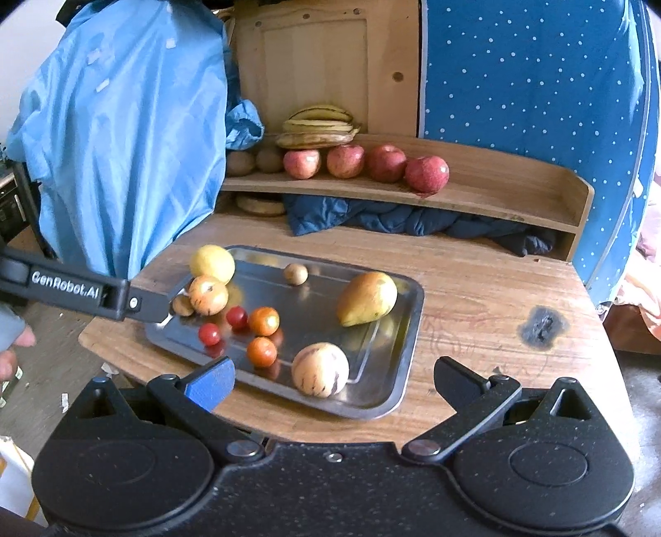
Which side of the pear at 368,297, left or right as the camera sees it, would you poke so that it slides closer to the orange fruit at 262,353?
1. right 2. left
1
Suppose a fan blew on the red cherry tomato at 210,332 from the side that faces the centre of the picture. Which way would it get pushed, left or right?
1. left 2. right
1
Wiping the photo from its right edge toward its left edge, which gets reached sooner, the orange fruit at 262,353 or the pear?
1. the pear 2. the orange fruit
1
